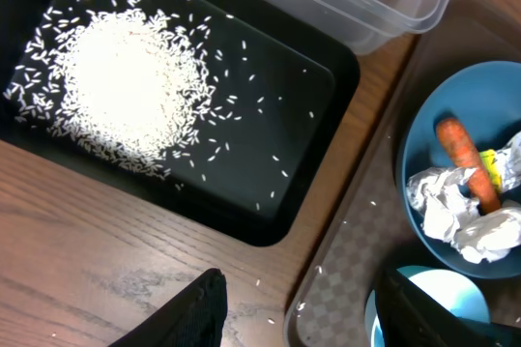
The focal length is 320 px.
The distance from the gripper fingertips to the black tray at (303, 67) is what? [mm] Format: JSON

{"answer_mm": 245}

